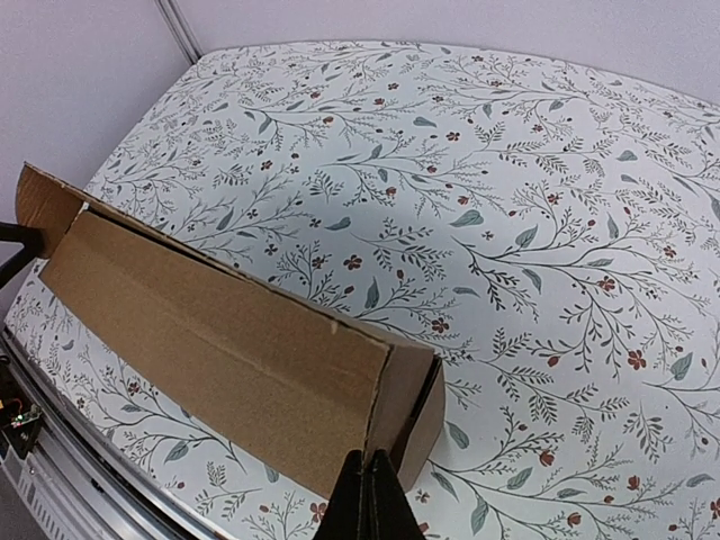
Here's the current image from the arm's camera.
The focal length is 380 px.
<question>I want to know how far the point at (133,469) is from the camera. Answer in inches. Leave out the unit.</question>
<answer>11.8</answer>
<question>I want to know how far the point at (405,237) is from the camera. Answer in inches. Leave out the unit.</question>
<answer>14.7</answer>
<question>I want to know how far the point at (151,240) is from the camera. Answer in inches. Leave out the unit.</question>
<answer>7.0</answer>
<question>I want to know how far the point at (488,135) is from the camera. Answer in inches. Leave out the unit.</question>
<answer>16.6</answer>
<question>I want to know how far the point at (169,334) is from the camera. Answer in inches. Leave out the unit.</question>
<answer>6.1</answer>
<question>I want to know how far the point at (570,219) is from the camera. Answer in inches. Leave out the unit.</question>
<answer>13.5</answer>
